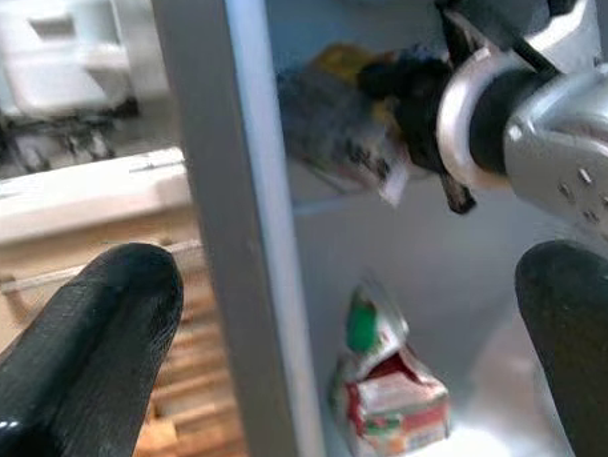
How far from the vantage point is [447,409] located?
34.6cm

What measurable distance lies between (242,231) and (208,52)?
6.0 centimetres

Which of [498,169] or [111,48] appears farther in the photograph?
[111,48]

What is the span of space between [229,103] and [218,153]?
16mm

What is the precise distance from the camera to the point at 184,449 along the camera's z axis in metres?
0.44

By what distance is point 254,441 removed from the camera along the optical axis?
0.23 metres

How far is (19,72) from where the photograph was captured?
2.503 ft

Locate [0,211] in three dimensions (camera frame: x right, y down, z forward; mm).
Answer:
(-324, -18, 572)

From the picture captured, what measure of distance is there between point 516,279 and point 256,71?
0.335 feet

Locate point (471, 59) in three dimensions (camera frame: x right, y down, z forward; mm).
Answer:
(73, -74, 235)

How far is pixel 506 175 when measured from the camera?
22.4cm

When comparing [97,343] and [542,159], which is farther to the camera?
[542,159]

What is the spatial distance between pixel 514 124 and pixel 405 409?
0.676 ft

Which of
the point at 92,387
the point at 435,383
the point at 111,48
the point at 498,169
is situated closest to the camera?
the point at 92,387

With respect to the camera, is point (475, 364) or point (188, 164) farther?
point (475, 364)

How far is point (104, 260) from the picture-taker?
0.280 feet

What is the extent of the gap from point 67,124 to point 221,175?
725 millimetres

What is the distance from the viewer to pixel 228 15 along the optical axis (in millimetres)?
158

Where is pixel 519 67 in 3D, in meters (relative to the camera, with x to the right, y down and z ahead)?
(0.090, -0.067, 0.225)

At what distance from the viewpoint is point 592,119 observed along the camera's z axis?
0.17 metres

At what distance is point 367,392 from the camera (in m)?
0.34

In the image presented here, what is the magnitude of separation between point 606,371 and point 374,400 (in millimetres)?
280

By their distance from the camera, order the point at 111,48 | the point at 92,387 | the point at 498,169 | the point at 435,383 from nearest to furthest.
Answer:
the point at 92,387
the point at 498,169
the point at 435,383
the point at 111,48
